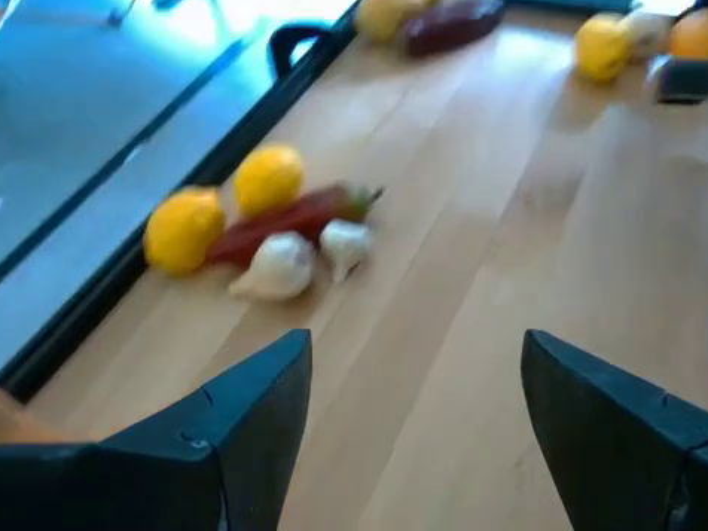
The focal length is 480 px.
If you covered the half of the photo that does show the lemon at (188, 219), which half would stay visible, right or left?
Answer: Right
If a scanner swept across the photo starting from its left edge, which would it reach first, the pepper at (344, 201) or the lemon?
Answer: The lemon
